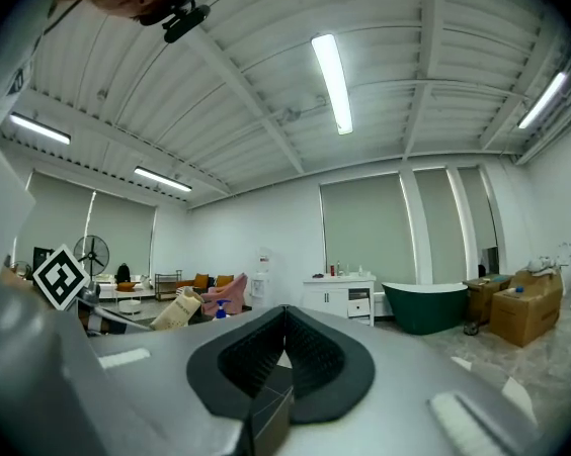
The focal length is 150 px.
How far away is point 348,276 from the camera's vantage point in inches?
107.50

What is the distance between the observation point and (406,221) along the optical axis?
2834 mm

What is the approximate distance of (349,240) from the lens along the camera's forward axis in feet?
10.679

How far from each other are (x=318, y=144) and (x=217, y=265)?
436.1 centimetres

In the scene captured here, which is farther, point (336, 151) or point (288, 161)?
point (288, 161)

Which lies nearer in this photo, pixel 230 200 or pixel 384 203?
pixel 384 203

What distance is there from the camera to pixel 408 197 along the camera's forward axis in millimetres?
2766

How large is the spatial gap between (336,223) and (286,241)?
1291 millimetres

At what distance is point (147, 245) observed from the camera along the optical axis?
4.166 m

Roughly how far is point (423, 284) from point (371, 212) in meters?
1.888

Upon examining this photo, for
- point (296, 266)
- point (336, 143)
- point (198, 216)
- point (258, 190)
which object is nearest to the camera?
point (336, 143)

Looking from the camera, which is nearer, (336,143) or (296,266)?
(336,143)

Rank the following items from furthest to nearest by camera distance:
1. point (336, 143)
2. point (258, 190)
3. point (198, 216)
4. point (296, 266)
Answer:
point (198, 216), point (258, 190), point (296, 266), point (336, 143)

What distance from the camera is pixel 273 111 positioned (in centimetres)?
215.8

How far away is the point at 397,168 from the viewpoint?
9.888 feet

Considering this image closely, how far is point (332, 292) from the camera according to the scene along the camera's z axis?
2469 millimetres

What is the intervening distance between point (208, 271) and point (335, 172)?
190.83 inches

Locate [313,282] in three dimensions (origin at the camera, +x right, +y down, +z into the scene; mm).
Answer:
(505, 993, 2648)

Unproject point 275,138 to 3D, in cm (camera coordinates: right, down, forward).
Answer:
(-17.0, -158.3, 246.8)

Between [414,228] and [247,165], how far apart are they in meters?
4.089

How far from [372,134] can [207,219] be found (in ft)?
17.827

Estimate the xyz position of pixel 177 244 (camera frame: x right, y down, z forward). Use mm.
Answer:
(-4020, 584, 5004)

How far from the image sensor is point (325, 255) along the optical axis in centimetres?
337.0
